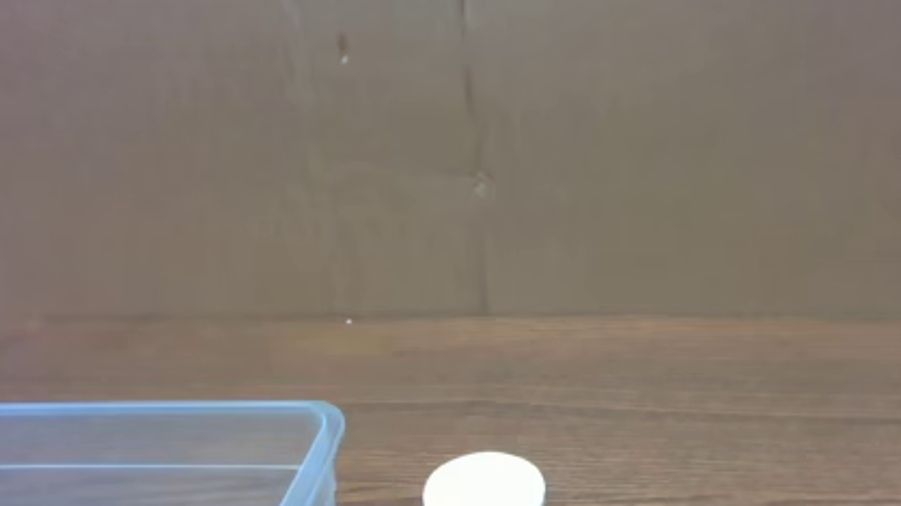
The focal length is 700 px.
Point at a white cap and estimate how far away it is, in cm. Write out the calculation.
Pixel: (483, 489)
Endpoints: (423, 497), (544, 497)
Size in the image = 544 - 423 = 121 px
Real size: about 3.4 cm
Depth = focal length * real size / size in the image = 700 * 3.4 / 121 = 19.7 cm
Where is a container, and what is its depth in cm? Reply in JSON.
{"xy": [16, 500], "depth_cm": 36.4}
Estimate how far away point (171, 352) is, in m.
0.609
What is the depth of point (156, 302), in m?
0.673
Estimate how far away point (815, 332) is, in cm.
58.4
